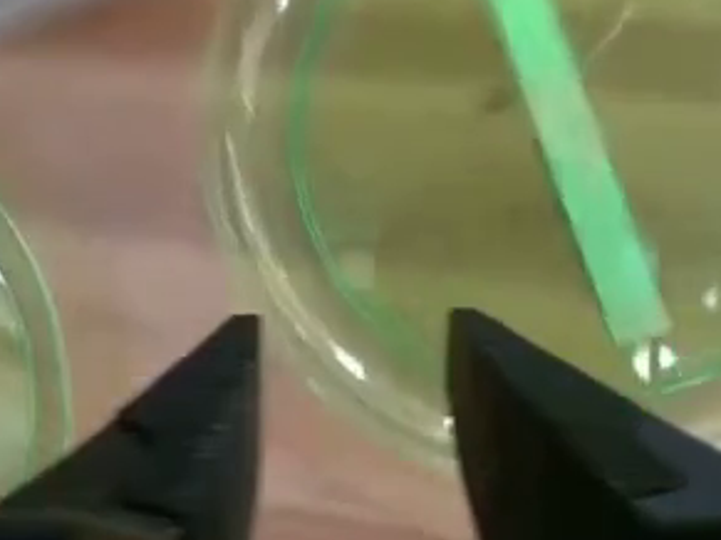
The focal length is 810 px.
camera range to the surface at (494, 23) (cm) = 18
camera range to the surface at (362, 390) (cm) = 19
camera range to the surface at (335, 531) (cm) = 20
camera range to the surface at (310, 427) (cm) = 19
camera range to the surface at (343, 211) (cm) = 19
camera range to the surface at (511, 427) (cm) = 8
